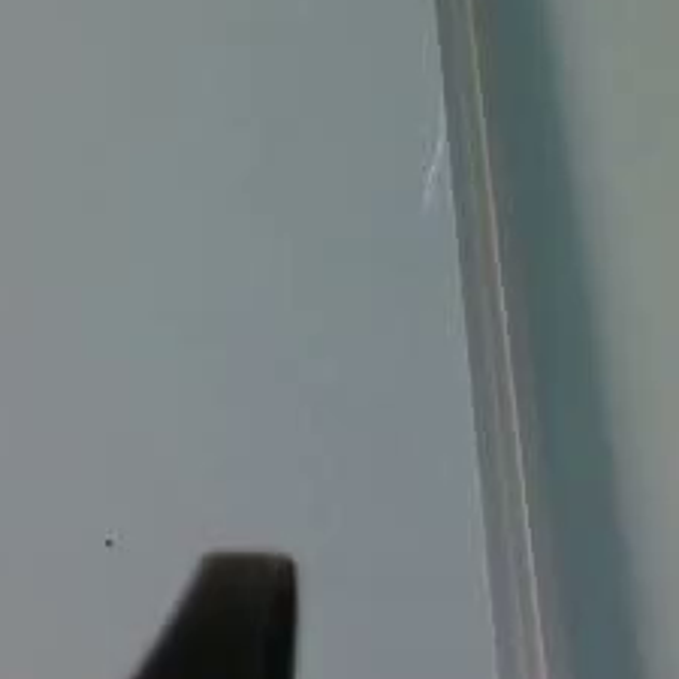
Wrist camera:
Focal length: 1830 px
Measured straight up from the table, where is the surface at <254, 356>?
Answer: ~0.0 cm
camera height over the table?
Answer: ~37.6 cm
